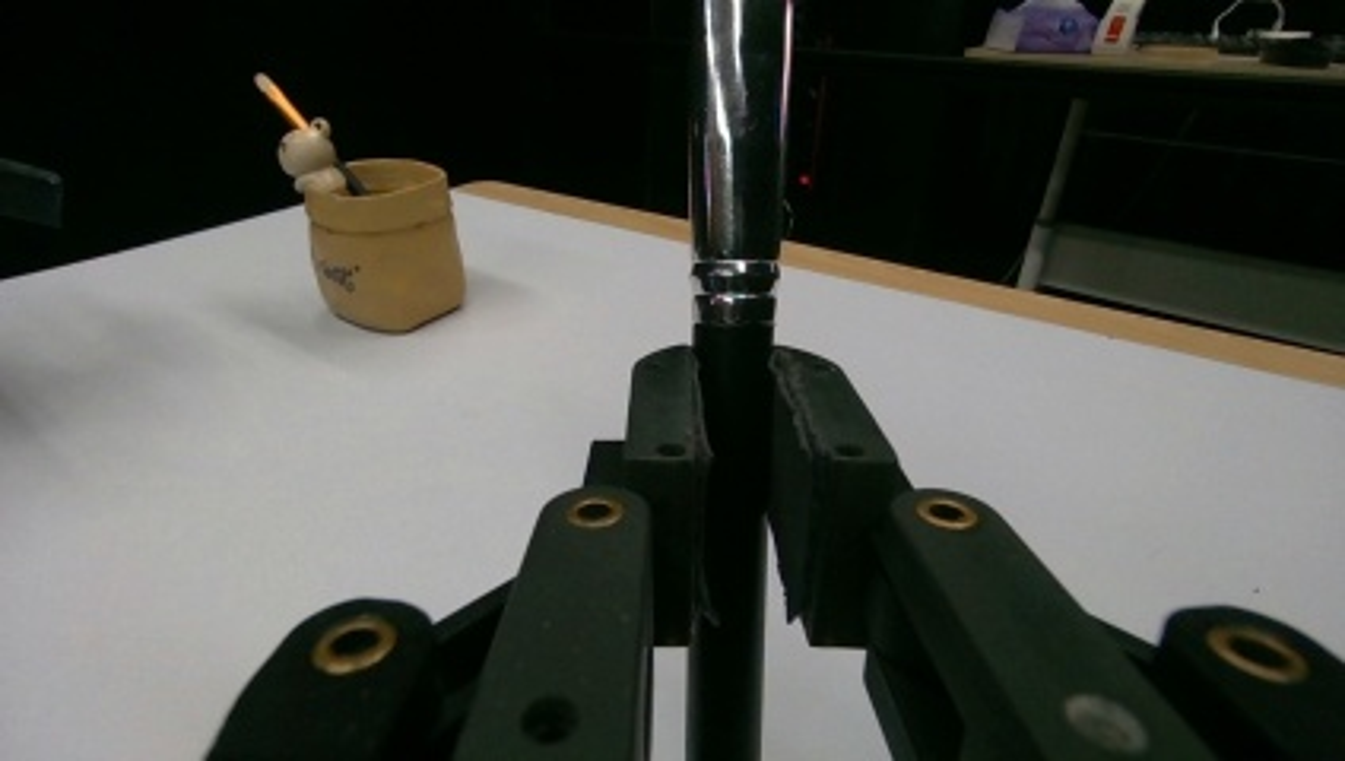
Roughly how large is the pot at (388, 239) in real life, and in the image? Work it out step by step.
Real span ≈ 7.8 cm
Edges: (311, 260), (454, 232)
Apparent span = √((454 - 311)² + (260 - 232)²) = 146 px
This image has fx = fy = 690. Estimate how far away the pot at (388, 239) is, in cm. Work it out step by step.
Depth = focal length · real span / apparent span = 690 · 7.8 / 146 = 36.9 cm
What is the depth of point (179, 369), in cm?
34.1
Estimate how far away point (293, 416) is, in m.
0.303
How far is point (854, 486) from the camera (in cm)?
6.7
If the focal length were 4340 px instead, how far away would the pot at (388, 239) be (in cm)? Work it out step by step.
Depth = focal length · real span / apparent span = 4340 · 7.8 / 146 = 231.9 cm
